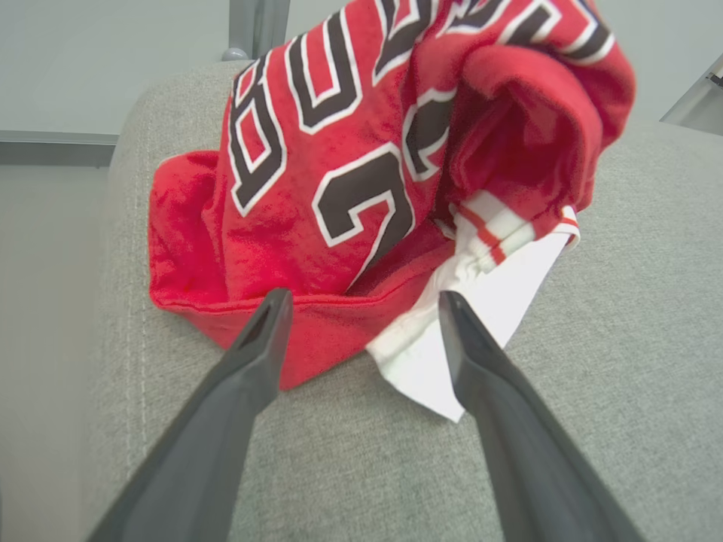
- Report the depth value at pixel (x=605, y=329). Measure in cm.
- 20.0 centimetres
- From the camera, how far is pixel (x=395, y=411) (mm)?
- 146 millimetres
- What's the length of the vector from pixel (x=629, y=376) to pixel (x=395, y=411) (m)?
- 0.128 metres
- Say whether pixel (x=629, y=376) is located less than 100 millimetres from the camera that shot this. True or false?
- false
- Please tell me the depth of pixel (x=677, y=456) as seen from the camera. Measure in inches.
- 6.4 inches
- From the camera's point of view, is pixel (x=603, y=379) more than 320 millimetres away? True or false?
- false
